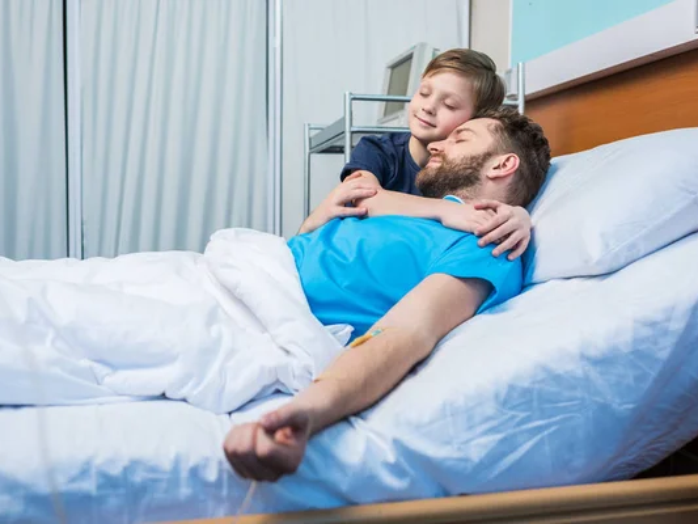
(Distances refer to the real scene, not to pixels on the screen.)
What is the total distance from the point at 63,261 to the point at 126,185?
1.95 metres

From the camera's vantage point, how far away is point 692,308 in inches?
30.8

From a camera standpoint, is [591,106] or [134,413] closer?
[134,413]

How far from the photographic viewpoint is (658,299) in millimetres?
794

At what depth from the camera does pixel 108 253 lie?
10.0 feet

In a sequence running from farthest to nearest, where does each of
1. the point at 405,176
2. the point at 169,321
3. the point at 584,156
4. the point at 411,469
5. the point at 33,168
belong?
the point at 33,168, the point at 405,176, the point at 584,156, the point at 169,321, the point at 411,469

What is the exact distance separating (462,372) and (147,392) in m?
0.36

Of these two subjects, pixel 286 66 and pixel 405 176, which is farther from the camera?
pixel 286 66

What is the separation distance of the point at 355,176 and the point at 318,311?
452mm

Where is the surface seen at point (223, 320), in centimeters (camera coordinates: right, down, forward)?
(-16, 7, 90)

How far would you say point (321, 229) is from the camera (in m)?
1.21

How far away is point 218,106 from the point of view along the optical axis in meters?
3.18

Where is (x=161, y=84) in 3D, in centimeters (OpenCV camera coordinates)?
(-83, -79, 311)

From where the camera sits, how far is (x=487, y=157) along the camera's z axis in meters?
1.24

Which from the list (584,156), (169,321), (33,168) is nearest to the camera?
(169,321)

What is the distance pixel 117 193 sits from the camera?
3079mm

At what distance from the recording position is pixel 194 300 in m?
0.94

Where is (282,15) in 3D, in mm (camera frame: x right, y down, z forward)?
(-298, -1101, 3116)

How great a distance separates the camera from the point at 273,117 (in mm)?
3133

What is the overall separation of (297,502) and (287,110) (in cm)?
272

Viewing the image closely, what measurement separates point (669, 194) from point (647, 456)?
36 centimetres

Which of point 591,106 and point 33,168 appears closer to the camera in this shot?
point 591,106

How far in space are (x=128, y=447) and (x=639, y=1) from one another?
1.48 m
